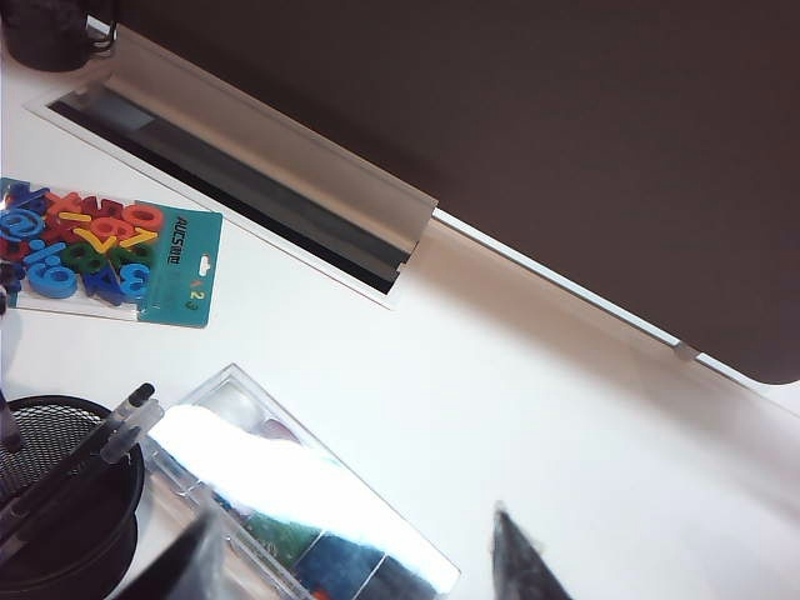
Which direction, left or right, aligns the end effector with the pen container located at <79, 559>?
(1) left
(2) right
(1)

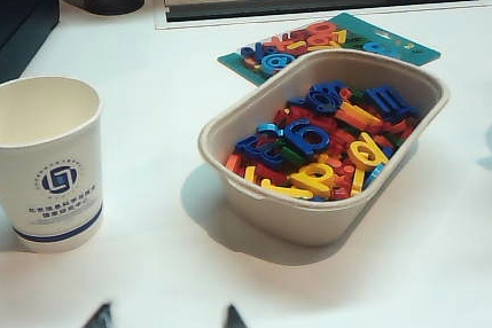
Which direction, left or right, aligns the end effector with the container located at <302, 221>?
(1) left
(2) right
(2)

